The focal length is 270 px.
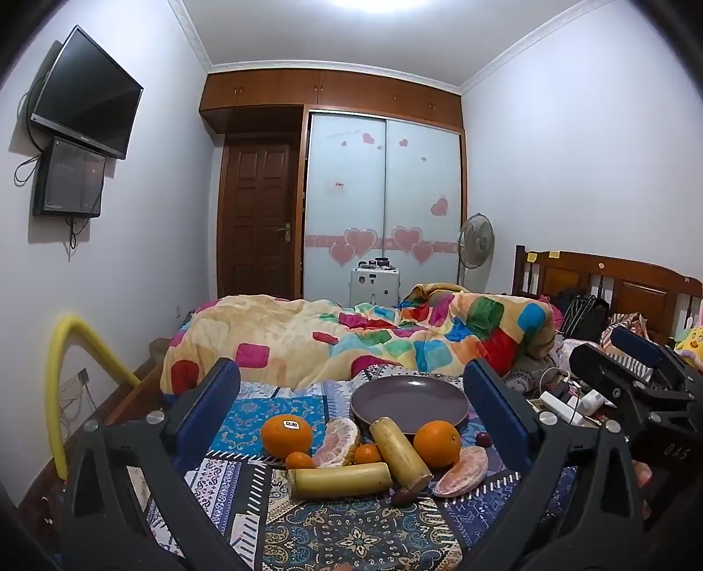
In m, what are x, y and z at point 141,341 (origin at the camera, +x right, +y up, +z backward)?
(-1.333, -0.367, -1.291)

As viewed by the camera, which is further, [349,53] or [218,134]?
[218,134]

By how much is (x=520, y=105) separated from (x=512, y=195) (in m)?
0.74

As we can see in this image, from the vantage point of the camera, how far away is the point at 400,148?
2.20 meters

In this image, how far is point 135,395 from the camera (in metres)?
0.46

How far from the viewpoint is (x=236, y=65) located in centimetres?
176.3

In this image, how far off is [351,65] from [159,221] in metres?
2.15

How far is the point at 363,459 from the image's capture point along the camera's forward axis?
266 millimetres

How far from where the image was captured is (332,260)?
2277mm

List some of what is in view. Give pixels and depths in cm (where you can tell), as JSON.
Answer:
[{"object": "colourful quilt", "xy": [352, 338], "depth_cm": 75.4}, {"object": "purple plate", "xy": [409, 402], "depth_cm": 42.9}, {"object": "patterned blue cloth", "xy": [352, 536]}, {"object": "small dark red fruit", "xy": [482, 438]}]

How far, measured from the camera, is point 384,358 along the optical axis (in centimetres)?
70.6

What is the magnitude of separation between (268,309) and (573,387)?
1.10 meters

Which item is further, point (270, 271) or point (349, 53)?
point (270, 271)

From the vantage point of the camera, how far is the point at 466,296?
0.97 metres

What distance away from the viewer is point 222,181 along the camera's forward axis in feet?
8.37

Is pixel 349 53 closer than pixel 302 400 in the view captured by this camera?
No

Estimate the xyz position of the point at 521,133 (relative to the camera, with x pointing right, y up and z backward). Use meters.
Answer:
(1.245, 1.099, -1.475)

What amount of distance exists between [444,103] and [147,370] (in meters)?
3.39
